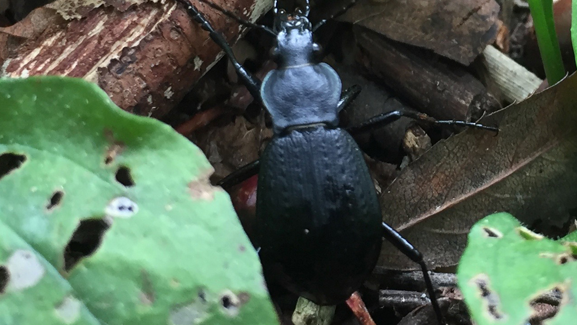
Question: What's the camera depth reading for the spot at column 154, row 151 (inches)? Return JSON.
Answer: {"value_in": 1.7}

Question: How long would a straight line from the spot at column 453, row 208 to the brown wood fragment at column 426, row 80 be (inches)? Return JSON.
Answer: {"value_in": 0.5}

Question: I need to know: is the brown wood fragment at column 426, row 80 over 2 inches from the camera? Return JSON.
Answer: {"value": true}

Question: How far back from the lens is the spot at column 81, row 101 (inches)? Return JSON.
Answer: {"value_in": 1.7}

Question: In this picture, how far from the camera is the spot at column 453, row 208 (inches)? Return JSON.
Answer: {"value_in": 2.3}

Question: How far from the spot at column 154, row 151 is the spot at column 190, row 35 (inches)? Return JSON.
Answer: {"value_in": 0.5}

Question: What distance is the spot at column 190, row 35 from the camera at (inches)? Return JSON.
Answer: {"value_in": 2.1}

